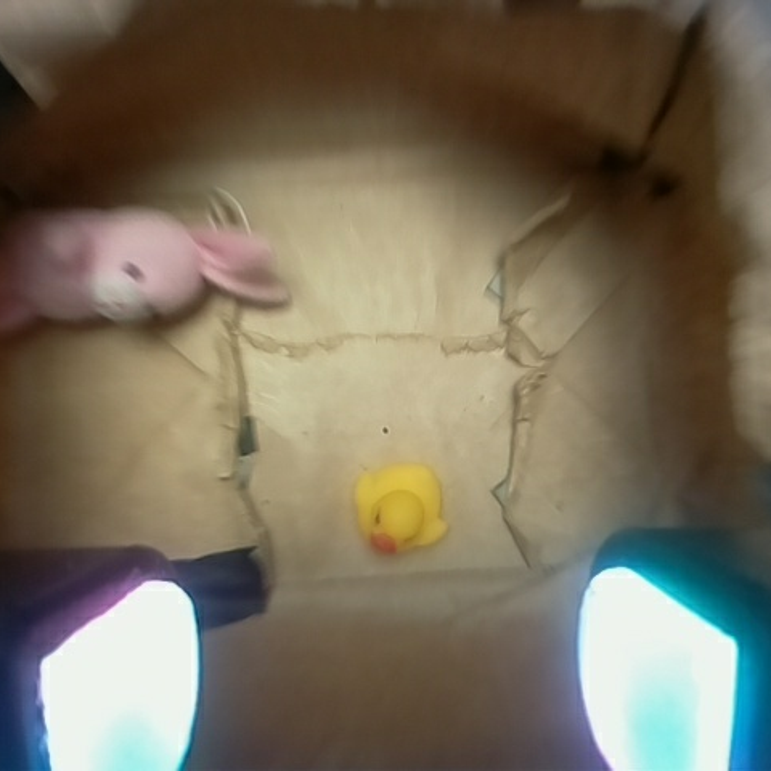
Q1. If you spun the picture half a turn, which of the yellow duck at (399, 498) or the pink plush bunny at (77, 264) would sit higher in the frame?
[A] the pink plush bunny [B] the yellow duck
A1. [B] the yellow duck

Q2. Were the photo reflected across its vertical midline, where would the pink plush bunny at (77, 264) end up, left or right?
[A] right [B] left
A2. [A] right

Q3. If this photo were mirrored left-to-right, would the yellow duck at (399, 498) then appear to the right of the pink plush bunny at (77, 264)?
[A] yes [B] no
A3. [B] no

Q4. If the photo is cropped starting at the upper edge, would the pink plush bunny at (77, 264) be removed before the yellow duck at (399, 498)?
[A] no [B] yes
A4. [B] yes

